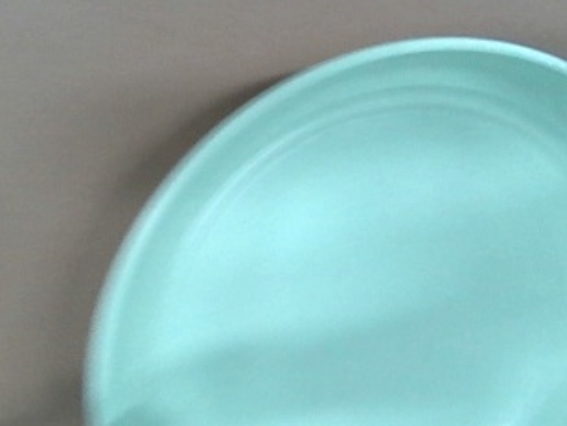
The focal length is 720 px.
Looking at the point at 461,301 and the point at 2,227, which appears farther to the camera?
the point at 461,301

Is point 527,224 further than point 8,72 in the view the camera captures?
Yes

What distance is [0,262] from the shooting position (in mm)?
208

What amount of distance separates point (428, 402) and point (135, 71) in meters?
0.143

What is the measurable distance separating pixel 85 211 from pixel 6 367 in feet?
0.178

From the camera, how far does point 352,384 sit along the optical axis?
0.232 m

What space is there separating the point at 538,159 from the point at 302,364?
99 mm

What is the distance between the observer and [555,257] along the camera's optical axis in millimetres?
235

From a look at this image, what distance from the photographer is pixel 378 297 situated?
0.227 meters

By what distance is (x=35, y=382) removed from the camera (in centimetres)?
21.9

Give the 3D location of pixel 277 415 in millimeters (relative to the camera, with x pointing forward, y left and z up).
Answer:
(229, 2, -66)

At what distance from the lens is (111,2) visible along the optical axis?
0.197 m

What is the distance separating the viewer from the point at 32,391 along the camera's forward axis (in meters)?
0.219

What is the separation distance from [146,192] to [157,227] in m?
0.026

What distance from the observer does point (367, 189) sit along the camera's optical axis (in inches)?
8.51

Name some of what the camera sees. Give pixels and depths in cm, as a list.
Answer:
- green plate (435, 266): 22.8 cm

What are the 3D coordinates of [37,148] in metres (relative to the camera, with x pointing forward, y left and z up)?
(0.202, 0.068, 0.018)
